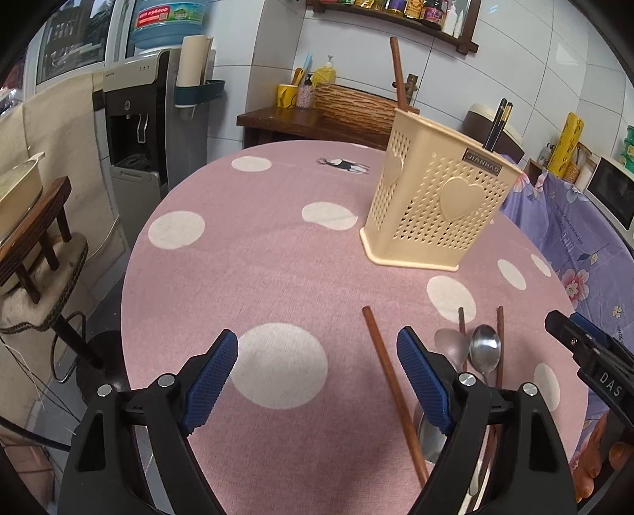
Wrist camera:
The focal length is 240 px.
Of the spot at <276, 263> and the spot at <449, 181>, the spot at <276, 263> is lower.
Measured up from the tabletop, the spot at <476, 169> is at 13 cm.
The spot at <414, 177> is 11 cm above the tabletop.
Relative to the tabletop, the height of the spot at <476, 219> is 8 cm.
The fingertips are 5 cm off the tabletop.
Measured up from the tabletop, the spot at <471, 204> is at 10 cm.
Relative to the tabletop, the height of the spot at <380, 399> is 0 cm.
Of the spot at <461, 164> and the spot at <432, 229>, the spot at <461, 164> is higher.
